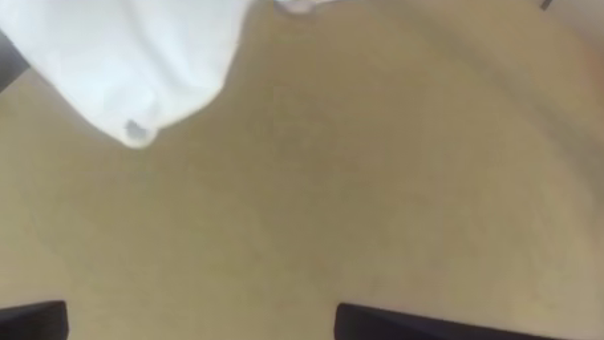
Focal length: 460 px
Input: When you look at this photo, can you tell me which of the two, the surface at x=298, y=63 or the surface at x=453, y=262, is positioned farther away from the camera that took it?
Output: the surface at x=298, y=63
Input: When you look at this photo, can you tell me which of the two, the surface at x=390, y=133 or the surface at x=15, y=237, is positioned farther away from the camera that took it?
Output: the surface at x=390, y=133
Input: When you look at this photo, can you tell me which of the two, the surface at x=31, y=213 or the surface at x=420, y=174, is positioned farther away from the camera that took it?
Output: the surface at x=420, y=174
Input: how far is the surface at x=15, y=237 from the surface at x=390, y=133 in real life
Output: 33.5 centimeters
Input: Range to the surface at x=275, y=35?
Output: 45.3 centimeters
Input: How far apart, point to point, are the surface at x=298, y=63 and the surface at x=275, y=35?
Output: 4.2 centimeters
